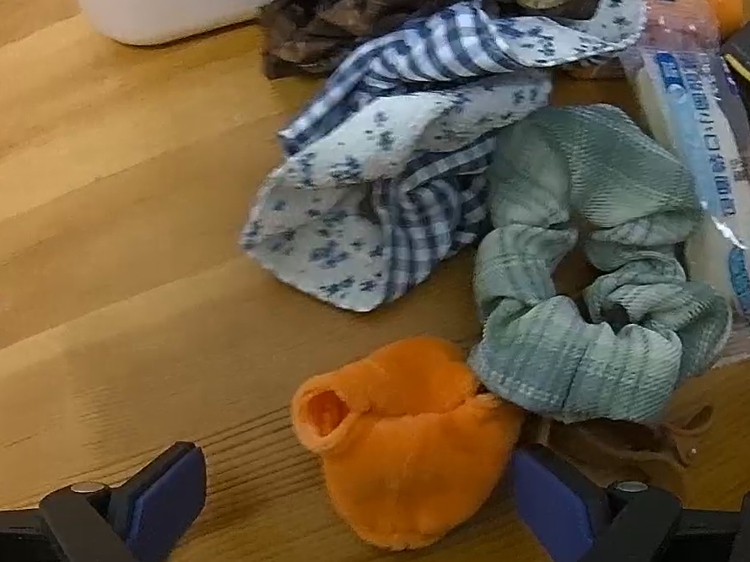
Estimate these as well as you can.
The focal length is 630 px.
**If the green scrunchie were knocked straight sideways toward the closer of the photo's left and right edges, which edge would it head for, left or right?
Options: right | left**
right

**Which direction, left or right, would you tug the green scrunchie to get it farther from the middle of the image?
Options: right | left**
right

